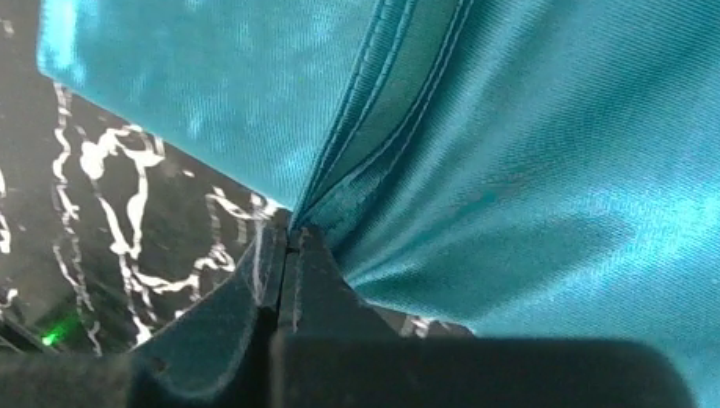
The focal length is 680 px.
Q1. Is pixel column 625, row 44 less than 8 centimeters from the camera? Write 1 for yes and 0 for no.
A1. 0

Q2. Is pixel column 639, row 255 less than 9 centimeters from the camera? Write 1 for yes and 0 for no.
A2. 0

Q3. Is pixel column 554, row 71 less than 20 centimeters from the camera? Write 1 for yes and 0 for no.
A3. 1

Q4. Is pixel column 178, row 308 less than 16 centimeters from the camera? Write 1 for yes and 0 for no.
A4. 0

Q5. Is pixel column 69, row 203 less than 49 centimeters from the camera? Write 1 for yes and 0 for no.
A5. 1

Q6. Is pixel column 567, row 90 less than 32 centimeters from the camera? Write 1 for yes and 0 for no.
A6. 1

